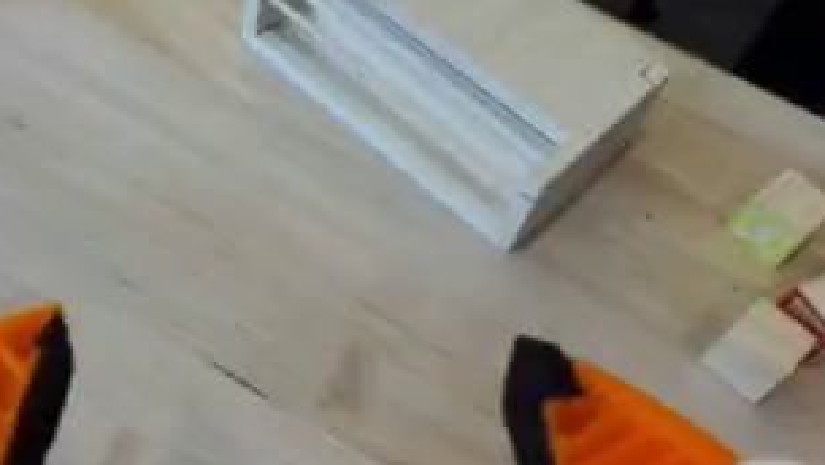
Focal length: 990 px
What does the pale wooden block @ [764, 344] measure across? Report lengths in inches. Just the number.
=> 1.5
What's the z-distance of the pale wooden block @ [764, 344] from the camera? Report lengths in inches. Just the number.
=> 16.9
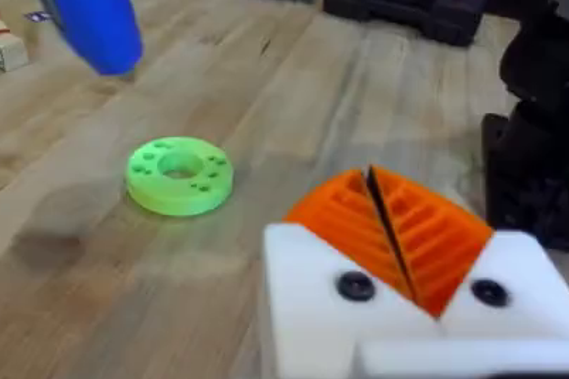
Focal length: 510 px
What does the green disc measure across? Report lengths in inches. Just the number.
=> 3.4
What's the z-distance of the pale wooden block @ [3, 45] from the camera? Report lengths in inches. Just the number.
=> 21.7
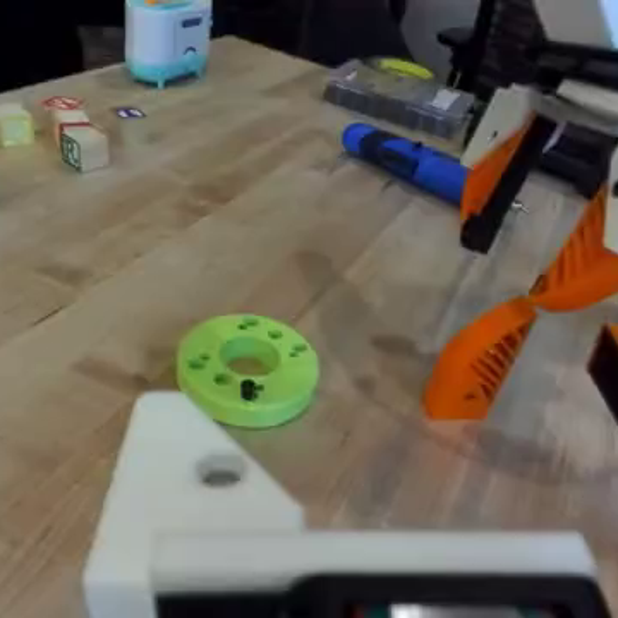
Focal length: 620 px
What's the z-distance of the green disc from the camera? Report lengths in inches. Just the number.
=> 16.1
